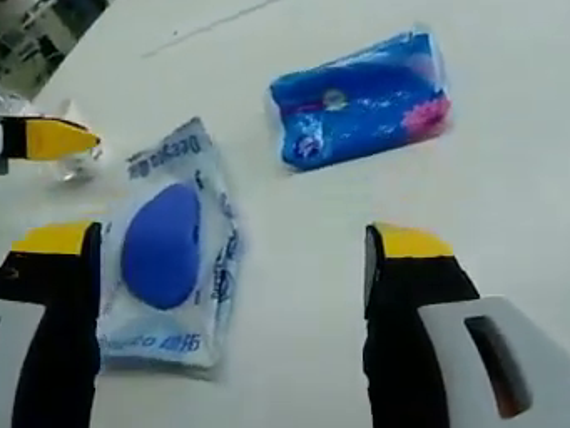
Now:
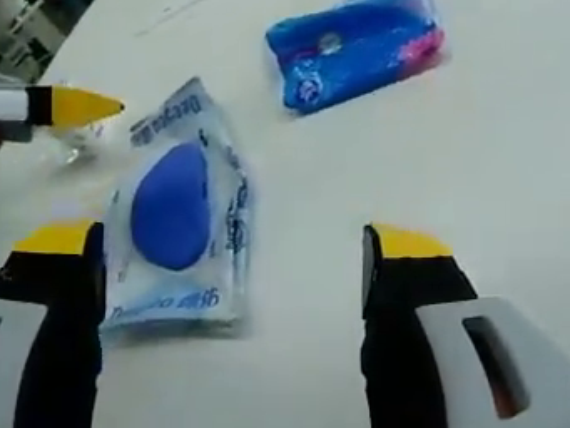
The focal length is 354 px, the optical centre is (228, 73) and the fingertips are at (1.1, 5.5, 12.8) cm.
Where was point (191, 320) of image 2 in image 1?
[171, 362]
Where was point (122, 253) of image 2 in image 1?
[110, 286]
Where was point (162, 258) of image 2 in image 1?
[149, 296]
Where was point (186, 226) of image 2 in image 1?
[174, 268]
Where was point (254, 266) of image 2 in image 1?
[237, 316]
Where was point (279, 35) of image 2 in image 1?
[283, 88]
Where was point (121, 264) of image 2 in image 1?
[108, 297]
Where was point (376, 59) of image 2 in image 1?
[380, 122]
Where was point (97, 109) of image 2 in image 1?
[78, 144]
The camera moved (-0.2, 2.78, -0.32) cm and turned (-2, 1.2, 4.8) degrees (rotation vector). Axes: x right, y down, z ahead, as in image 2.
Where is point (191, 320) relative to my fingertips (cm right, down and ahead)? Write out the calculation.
Match in image 1: (171, 362)
Lens distortion: too large to triangulate
Estimated depth ≈ 16.6 cm
Right of the camera ≈ -2.1 cm
Down from the camera ≈ 14.2 cm
Offset = (right, down, depth) - fingertips = (-2.1, 14.2, 16.6) - (1.1, 5.5, 12.8) = (-3.2, 8.7, 3.8) cm
Would closing now pinch that exact spot? no
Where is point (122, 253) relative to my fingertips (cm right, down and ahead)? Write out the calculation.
Match in image 1: (110, 286)
Lens distortion: too large to triangulate
Estimated depth ≈ 24.6 cm
Right of the camera ≈ -8.4 cm
Down from the camera ≈ 14.3 cm
Offset = (right, down, depth) - fingertips = (-8.4, 14.3, 24.6) - (1.1, 5.5, 12.8) = (-9.5, 8.8, 11.8) cm
Would closing now pinch that exact spot? no
